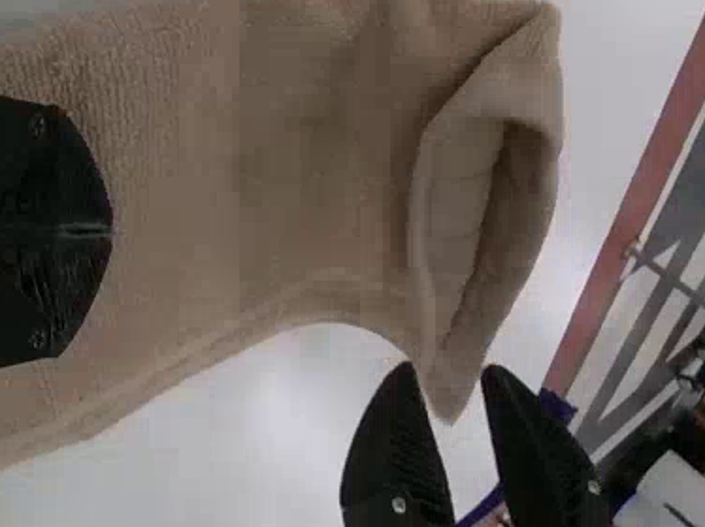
Guess how far the spot at pixel x=396, y=399 is from the lens. Give it in cm.
27.2cm
Now find how far the spot at pixel x=396, y=399 is from the spot at pixel x=264, y=44. Give it in cm.
13.5cm
For my depth test, please say which of the spot at pixel x=572, y=375 and the spot at pixel x=264, y=44 is the farther object.
the spot at pixel x=572, y=375
Out of the spot at pixel x=46, y=46 and the spot at pixel x=623, y=319, which is closer in?
the spot at pixel x=46, y=46
Which is closer to where the photo was taken from, the spot at pixel x=496, y=64 or the spot at pixel x=653, y=313?
the spot at pixel x=496, y=64
